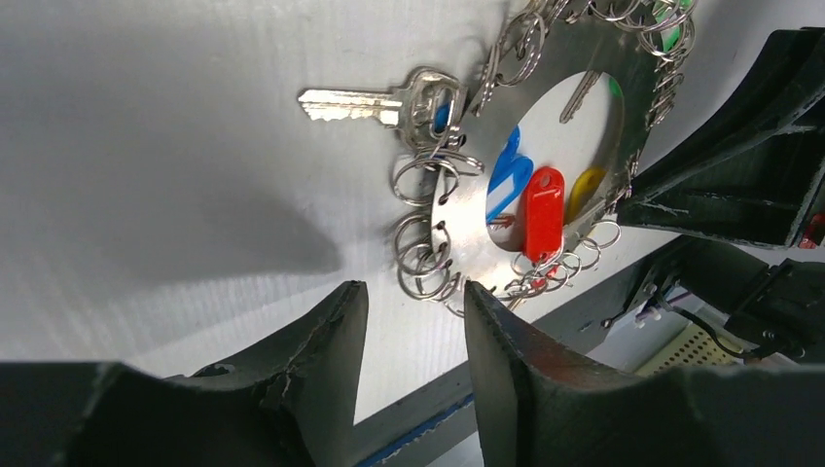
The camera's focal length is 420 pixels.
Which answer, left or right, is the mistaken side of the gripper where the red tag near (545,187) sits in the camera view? Left.
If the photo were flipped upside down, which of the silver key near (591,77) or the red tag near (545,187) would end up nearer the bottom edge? The silver key.
